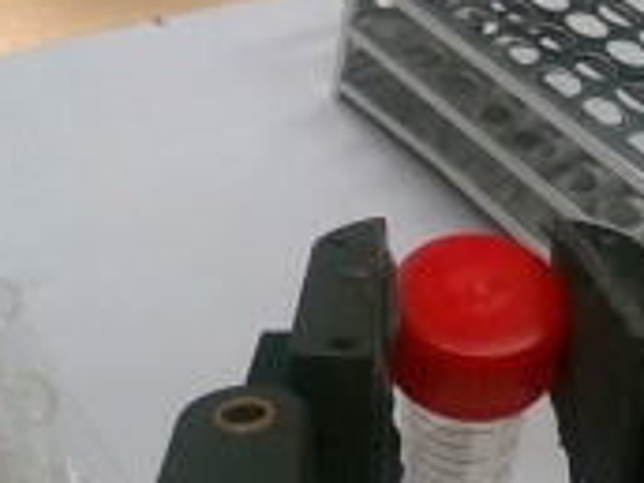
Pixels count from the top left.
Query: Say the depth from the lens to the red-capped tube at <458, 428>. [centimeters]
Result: About 10.0 cm
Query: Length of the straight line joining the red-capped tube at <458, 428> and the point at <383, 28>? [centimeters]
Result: About 30.5 cm
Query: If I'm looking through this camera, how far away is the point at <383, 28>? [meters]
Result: About 0.379 m
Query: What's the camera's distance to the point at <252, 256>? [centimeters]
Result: About 32.7 cm
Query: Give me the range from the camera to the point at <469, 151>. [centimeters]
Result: About 35.3 cm
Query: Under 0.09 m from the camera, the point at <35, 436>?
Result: No
